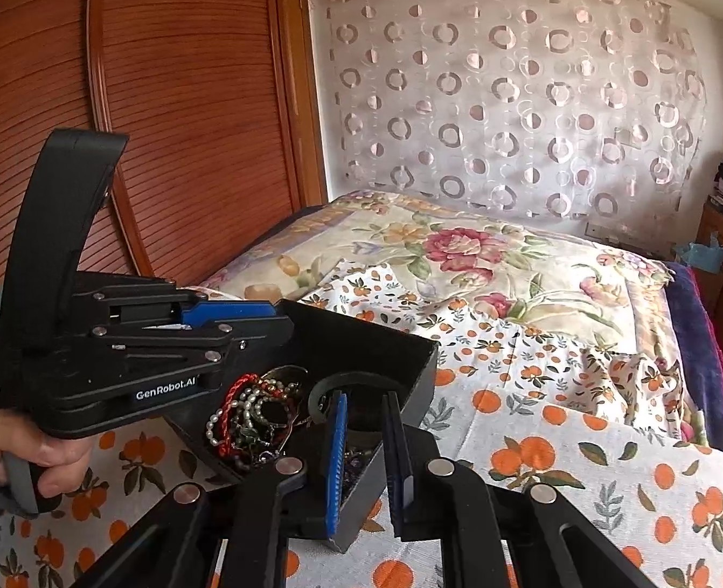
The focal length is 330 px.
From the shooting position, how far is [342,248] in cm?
101.7

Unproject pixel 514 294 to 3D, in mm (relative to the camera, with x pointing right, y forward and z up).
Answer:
(391, 790, 5)

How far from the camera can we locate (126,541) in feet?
0.13

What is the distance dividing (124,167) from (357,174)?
5.533ft

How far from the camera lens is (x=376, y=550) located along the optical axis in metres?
0.14

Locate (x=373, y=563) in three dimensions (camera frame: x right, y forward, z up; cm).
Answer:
(0.6, 13.3, -14.2)

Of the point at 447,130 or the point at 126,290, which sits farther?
the point at 447,130

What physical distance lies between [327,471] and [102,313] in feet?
0.43

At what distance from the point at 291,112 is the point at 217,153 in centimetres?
38.3

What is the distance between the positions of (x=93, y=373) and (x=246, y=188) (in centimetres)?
111.3

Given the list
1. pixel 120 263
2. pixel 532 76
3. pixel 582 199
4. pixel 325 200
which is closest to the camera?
pixel 120 263

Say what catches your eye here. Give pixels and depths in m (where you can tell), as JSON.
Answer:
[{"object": "orange-print cloth", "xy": [555, 458], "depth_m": 0.168}, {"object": "wooden wardrobe", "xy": [97, 119]}, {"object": "black jewelry box", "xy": [398, 351], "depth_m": 0.207}]

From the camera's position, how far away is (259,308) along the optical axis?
194 millimetres

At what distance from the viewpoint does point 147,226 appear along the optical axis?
0.77 meters

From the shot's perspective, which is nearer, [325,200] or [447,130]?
[447,130]

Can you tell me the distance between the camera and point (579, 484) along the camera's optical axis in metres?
0.15

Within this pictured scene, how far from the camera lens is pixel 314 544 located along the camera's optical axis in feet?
0.47

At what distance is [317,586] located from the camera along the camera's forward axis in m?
0.12
